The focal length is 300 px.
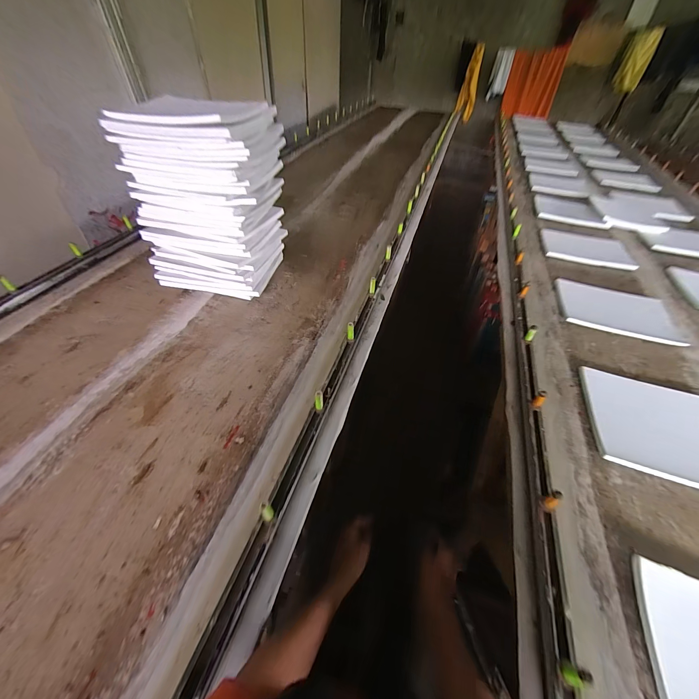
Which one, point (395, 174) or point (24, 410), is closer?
point (24, 410)

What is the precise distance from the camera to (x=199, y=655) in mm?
334

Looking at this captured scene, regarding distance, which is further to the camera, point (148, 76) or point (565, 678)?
point (148, 76)

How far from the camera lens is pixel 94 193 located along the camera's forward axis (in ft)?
3.879

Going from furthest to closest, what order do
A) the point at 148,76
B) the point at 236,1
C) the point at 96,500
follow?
the point at 236,1
the point at 148,76
the point at 96,500

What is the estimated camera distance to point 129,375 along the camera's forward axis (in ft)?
2.089

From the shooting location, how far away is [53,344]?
675 millimetres

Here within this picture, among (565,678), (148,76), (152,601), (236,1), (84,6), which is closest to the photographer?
(565,678)

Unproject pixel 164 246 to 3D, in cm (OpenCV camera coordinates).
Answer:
(-47.7, -26.5, 78.1)

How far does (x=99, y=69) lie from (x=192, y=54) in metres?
0.559

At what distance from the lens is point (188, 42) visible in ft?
4.801

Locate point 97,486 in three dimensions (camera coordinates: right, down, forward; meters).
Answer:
(-0.397, 0.216, 0.479)

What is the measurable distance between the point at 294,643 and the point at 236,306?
2.221ft

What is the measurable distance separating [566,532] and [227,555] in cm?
50.5

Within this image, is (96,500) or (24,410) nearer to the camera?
(96,500)

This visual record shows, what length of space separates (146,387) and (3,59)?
3.833 ft

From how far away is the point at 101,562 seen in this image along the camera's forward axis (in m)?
0.413

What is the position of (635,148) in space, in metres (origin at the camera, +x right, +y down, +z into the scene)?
(1.851, -1.300, 1.962)

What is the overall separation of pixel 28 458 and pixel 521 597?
2.588 feet

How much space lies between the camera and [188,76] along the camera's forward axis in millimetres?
1512

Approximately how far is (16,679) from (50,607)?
6.1 centimetres

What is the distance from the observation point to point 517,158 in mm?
1771

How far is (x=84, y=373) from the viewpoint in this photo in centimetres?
63.5
